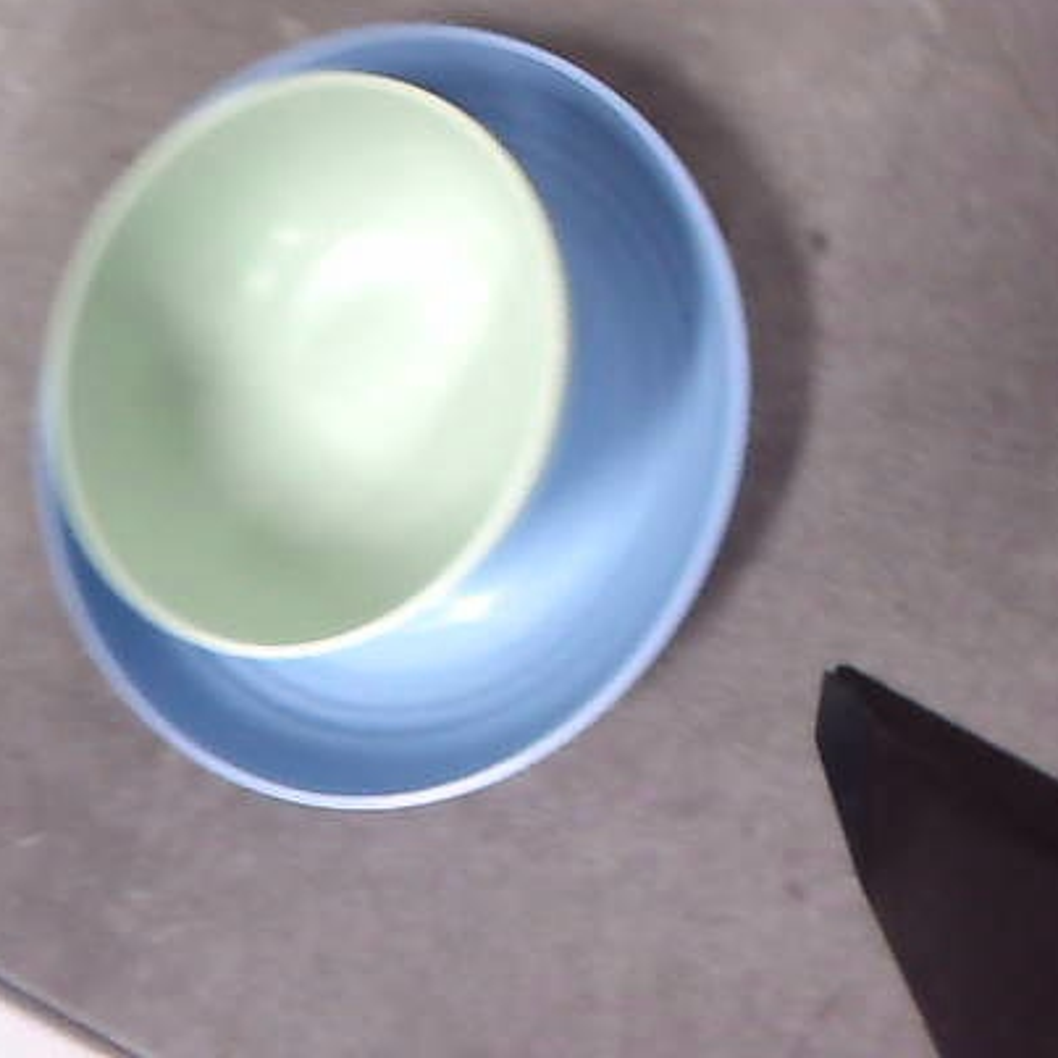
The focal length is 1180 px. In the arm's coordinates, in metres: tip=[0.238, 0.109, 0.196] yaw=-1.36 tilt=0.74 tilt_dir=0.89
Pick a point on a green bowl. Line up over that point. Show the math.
Green bowl: pixel (305, 360)
Where the gripper would land: (764, 678)
Error right in the image ≈ -0.118 m
Error up in the image ≈ 0.085 m
Image right, in the arm's axes = (cos(yaw), sin(yaw)) = (cos(-1.36), sin(-1.36)) = (0.209, -0.978)
Image up, in the arm's axes = (-sin(yaw), cos(yaw)) = (0.978, 0.209)
Move = error right × image right + error up × image up = -0.118 × (0.209, -0.978) + 0.085 × (0.978, 0.209) = (0.058, 0.133) m
Goal = tip + move = (0.238, 0.109) + (0.058, 0.133) = (0.296, 0.242) m
Length of the move = √(0.058² + 0.133²) = 0.145 m
Lined up before moving (within 0.02 m)? 0.145 ≥ 0.02, so no
